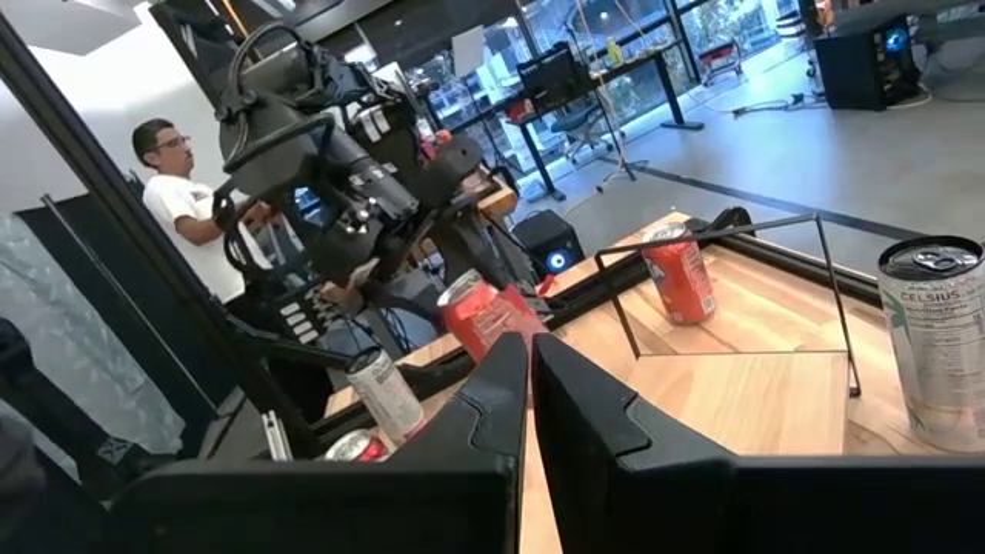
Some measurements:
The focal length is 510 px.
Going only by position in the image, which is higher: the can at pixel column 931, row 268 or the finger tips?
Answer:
In the image, the can at pixel column 931, row 268 appears higher than the finger tips.
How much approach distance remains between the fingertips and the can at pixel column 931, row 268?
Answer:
Around 0.191 m to go.
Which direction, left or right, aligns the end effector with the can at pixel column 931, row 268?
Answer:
Right, I think.
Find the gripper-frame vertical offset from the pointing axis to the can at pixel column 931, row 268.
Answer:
Move the gripper 0.047 m down.
